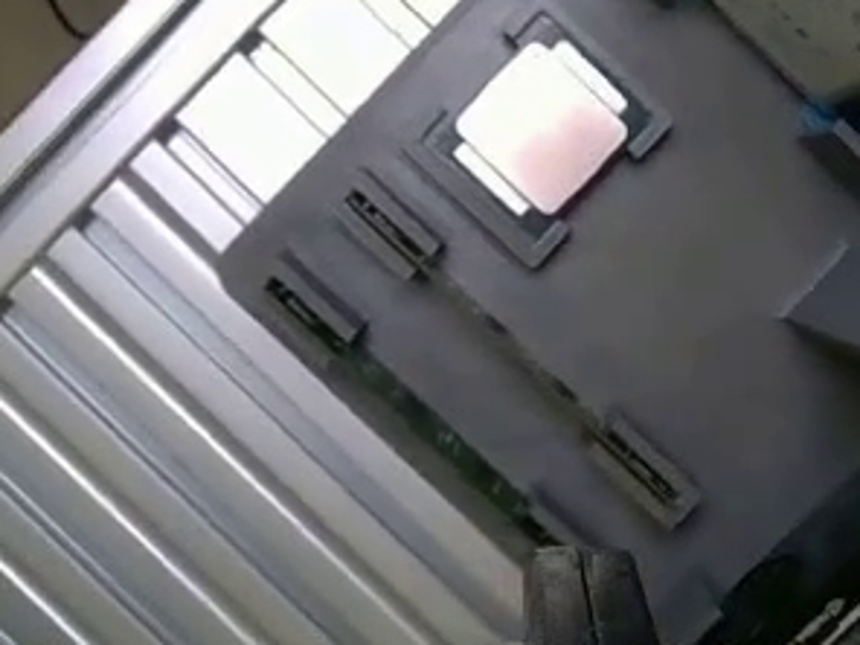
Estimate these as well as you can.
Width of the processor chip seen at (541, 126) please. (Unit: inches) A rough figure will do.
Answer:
2 inches
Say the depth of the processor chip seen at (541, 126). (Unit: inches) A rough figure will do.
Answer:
The depth is 14 inches.
